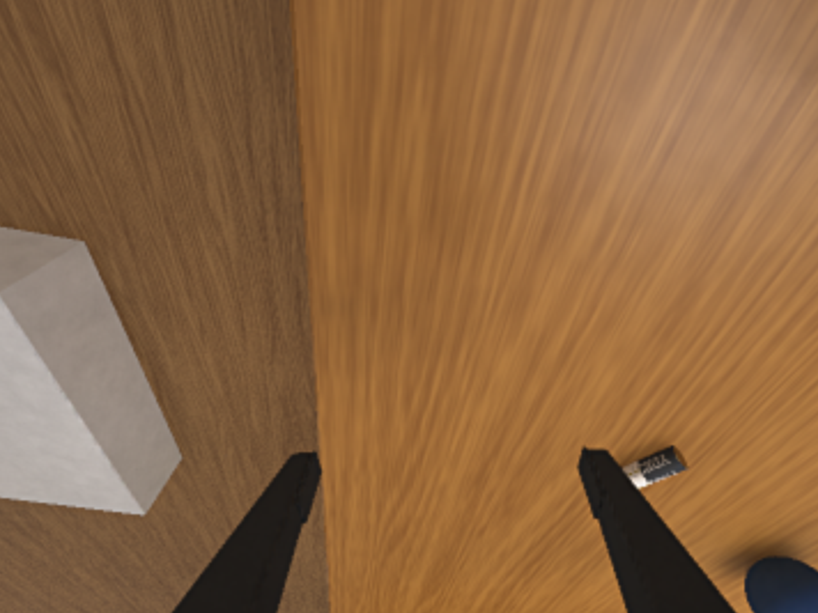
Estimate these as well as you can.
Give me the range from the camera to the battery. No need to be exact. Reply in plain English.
9 inches.
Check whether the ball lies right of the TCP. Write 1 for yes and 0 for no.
1
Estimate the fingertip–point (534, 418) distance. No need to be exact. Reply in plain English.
About 5 inches.
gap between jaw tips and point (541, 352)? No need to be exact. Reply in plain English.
I estimate 4 inches.
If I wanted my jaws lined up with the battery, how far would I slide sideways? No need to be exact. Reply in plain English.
Roughly 5 inches right.
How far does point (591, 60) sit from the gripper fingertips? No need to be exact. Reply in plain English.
It measures 5 inches.
